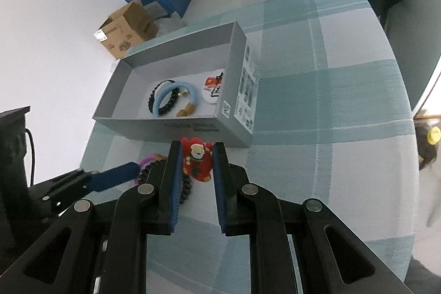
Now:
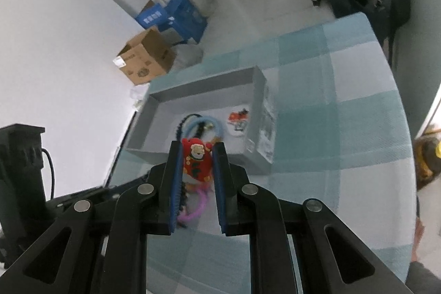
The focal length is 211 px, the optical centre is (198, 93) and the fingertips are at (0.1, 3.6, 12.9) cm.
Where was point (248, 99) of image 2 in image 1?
[226, 60]
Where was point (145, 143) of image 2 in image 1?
[114, 111]
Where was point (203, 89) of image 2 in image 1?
[177, 51]
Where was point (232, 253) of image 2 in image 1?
[208, 239]
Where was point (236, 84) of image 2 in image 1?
[213, 44]
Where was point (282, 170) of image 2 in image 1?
[264, 142]
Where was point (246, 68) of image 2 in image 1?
[225, 24]
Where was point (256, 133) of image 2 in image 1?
[234, 97]
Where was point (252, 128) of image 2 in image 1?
[229, 90]
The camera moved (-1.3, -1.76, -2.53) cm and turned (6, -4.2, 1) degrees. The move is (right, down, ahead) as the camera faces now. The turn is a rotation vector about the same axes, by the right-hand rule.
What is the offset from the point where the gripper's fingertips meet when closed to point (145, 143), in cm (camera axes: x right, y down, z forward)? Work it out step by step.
Same point in image 1: (114, 111)
Lens distortion: too large to triangulate
Estimated depth ≈ 29.5 cm
Right of the camera ≈ -7.8 cm
Down from the camera ≈ 7.4 cm
From the fingertips = (right, down, depth) − fingertips = (-7.8, 7.4, 29.5) − (0.1, 3.6, 12.9) = (-7.9, 3.8, 16.6) cm
Between the fingers? no
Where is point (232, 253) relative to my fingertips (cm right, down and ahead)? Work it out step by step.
Same point in image 1: (208, 239)
Lens distortion: too large to triangulate
Estimated depth ≈ 16.0 cm
Right of the camera ≈ 3.3 cm
Down from the camera ≈ 15.6 cm
From the fingertips = (right, down, depth) − fingertips = (3.3, 15.6, 16.0) − (0.1, 3.6, 12.9) = (3.2, 12.0, 3.1) cm
Between the fingers? no
